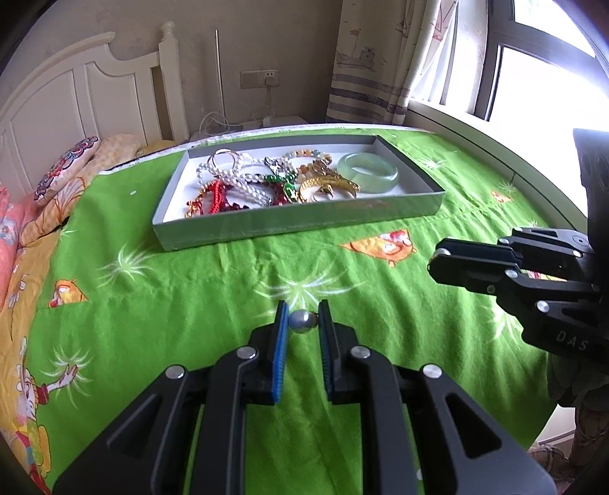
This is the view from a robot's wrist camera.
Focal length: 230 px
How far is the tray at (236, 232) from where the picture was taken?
~19.0 cm

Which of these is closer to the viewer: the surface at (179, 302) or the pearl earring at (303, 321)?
The pearl earring at (303, 321)

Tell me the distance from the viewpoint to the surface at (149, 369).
~11.5 cm

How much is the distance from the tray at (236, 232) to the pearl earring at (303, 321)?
~10.6 cm

